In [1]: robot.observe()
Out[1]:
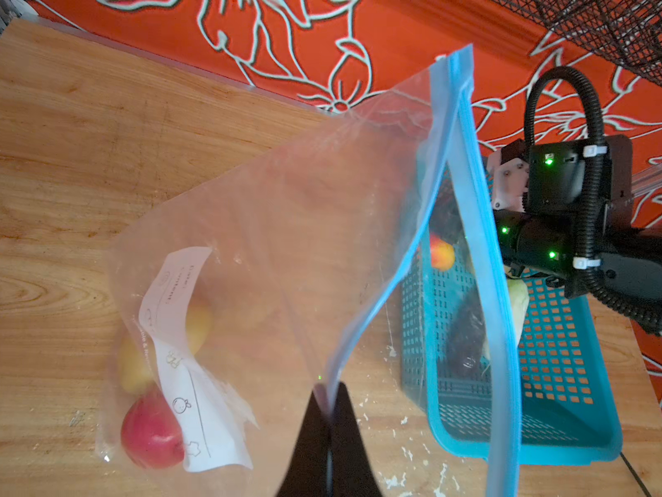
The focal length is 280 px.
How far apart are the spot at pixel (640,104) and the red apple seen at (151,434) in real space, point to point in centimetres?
82.7 centimetres
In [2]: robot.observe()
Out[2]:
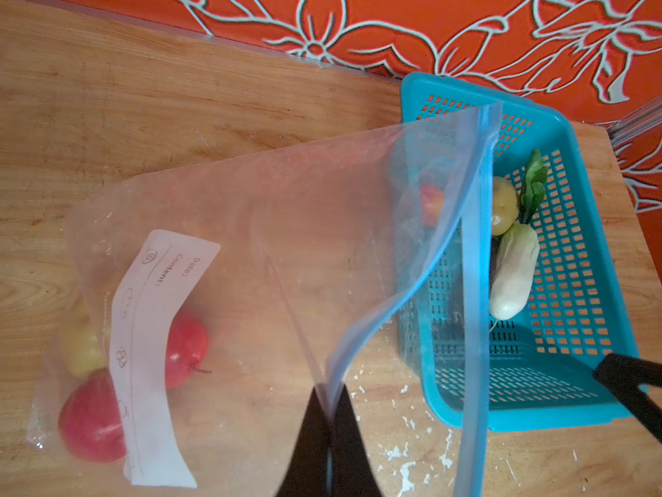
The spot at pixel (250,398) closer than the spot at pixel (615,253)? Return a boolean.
true
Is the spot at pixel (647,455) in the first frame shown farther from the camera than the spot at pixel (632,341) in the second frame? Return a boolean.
true
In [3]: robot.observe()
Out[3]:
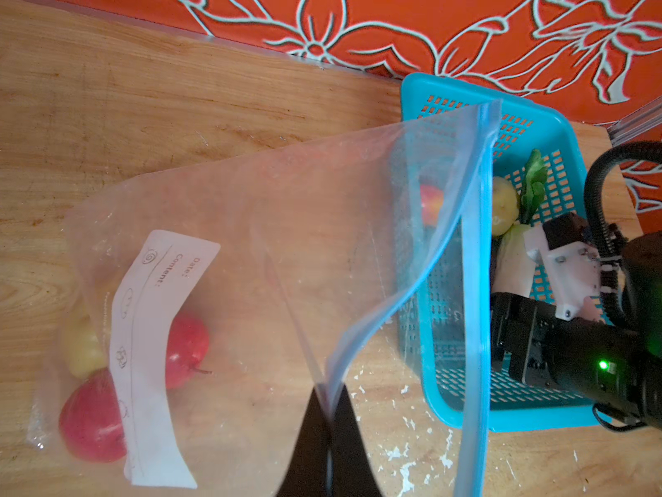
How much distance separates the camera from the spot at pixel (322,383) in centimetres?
9.1 centimetres
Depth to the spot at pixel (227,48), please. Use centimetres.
39.5 centimetres
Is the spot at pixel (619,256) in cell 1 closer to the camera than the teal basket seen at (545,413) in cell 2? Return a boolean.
true
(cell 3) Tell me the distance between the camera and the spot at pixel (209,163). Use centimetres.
34.4 centimetres
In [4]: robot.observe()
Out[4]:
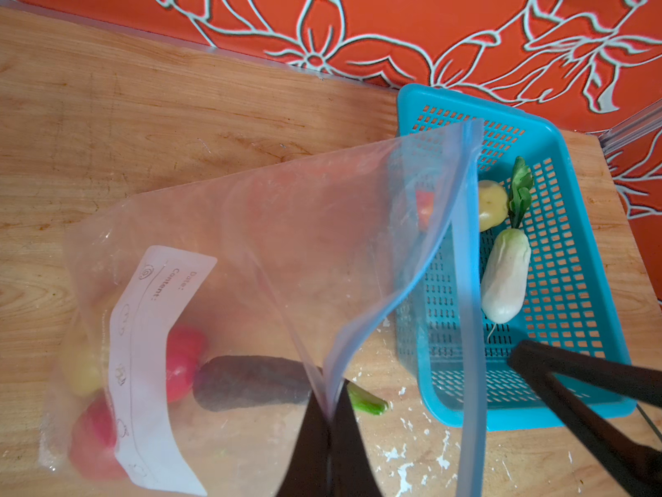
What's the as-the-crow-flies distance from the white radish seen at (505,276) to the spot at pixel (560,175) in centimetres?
15.5 centimetres
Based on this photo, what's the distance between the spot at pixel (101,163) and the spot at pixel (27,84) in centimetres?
12.9 centimetres
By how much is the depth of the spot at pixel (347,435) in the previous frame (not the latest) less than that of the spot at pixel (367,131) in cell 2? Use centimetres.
31.9 centimetres
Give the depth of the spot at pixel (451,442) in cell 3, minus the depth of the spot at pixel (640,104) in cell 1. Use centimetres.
-14.5 centimetres
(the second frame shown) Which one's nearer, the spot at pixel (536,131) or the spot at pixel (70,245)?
the spot at pixel (70,245)
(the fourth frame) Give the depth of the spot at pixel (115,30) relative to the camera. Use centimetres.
37.0 centimetres
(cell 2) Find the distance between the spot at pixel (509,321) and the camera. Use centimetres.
40.1 centimetres
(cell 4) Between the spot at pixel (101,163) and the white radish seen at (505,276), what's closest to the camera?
the spot at pixel (101,163)
